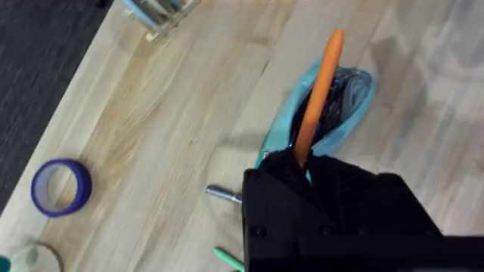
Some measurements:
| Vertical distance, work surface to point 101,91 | 0.0 cm |
